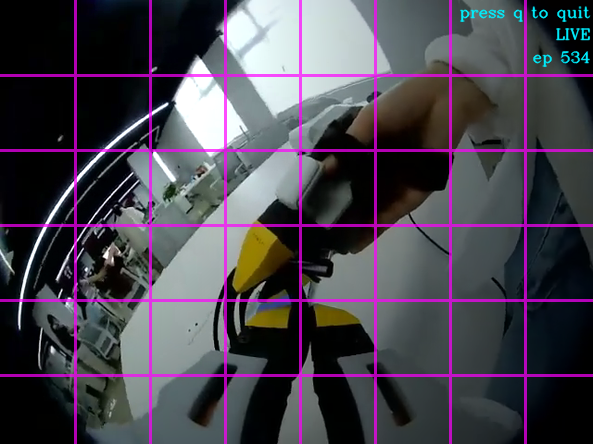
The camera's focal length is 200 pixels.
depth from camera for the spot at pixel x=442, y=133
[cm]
Around 10 cm.
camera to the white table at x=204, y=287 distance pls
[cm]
Maybe 51 cm.
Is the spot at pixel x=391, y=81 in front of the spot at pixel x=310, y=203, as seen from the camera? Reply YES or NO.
NO.
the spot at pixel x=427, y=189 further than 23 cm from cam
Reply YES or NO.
NO.
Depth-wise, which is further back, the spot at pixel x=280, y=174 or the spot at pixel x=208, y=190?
The spot at pixel x=208, y=190 lies farther out.
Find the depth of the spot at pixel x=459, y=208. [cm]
The camera is 29 cm from the spot at pixel x=459, y=208.
